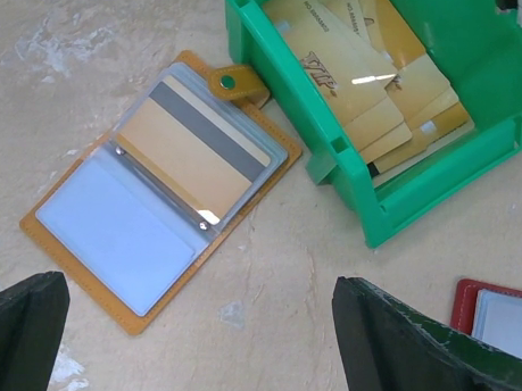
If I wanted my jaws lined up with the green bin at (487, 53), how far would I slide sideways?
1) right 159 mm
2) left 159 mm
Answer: 1
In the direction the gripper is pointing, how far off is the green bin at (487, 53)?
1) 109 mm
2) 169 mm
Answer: 2
